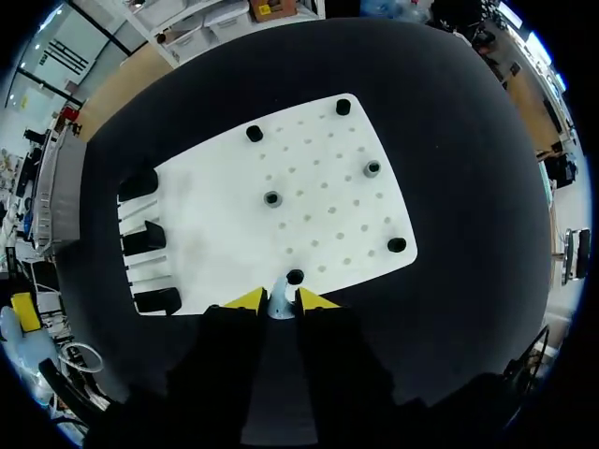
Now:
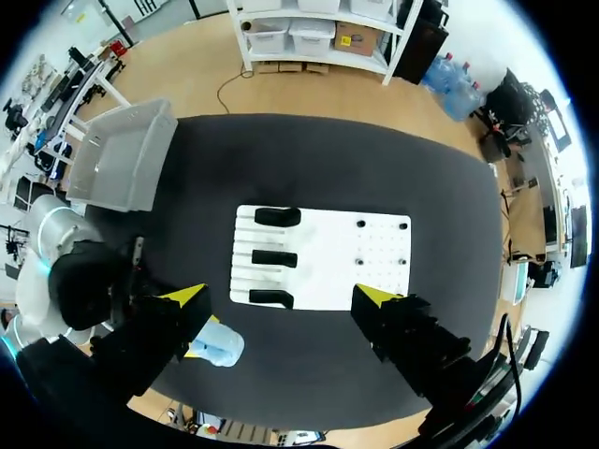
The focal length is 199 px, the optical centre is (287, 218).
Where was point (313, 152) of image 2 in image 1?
[185, 91]
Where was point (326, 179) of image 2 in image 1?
[201, 108]
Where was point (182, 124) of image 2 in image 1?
[89, 145]
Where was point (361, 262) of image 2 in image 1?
[275, 198]
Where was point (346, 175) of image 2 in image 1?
[228, 89]
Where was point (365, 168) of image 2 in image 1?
[254, 70]
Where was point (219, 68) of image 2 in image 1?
hidden
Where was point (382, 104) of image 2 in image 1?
hidden
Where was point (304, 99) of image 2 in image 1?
hidden
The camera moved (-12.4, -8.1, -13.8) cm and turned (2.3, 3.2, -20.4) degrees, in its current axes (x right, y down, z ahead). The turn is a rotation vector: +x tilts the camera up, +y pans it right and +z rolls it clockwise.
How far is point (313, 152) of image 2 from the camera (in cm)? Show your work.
Same point in image 1: (185, 91)
Lens distortion: too large to triangulate
Depth ~ 33.4 cm
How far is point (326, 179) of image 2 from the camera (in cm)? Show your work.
Same point in image 1: (201, 108)
Lens distortion: too large to triangulate
Depth ~ 32.4 cm
